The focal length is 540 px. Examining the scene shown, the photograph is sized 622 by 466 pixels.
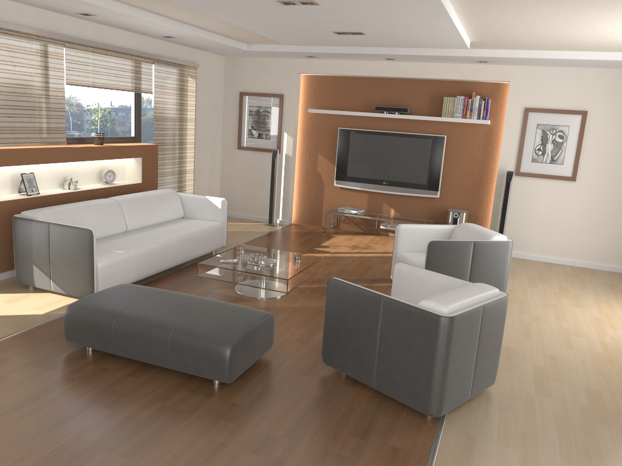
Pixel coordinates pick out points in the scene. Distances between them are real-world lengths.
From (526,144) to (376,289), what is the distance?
318 cm

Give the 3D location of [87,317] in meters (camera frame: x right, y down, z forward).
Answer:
(-1.47, 0.55, 3.55)

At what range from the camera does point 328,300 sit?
355 centimetres

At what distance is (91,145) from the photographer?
5.96 m

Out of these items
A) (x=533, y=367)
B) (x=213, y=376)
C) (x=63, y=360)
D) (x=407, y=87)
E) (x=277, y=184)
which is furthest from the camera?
(x=277, y=184)

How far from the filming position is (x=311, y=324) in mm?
4456

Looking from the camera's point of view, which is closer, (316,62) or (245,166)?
(316,62)

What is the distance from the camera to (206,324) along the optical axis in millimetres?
3403

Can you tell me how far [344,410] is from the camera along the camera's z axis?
3165 millimetres

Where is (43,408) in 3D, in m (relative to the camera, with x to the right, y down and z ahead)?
(-1.47, 0.97, 2.97)

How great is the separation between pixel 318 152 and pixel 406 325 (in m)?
5.56

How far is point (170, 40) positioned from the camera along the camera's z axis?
6.91 m

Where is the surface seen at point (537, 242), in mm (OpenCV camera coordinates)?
(3043, 126, 7224)

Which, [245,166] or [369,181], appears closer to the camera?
[369,181]

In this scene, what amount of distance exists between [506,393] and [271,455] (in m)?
1.68

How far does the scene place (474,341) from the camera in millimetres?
3168

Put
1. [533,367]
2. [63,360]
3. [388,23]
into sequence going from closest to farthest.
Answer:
[63,360], [533,367], [388,23]

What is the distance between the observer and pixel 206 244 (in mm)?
6084

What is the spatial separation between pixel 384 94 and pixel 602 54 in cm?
288

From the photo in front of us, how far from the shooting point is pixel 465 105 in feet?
24.0

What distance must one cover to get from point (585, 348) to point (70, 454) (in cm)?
381

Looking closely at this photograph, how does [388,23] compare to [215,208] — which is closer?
[388,23]

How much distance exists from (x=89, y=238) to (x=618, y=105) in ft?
20.4
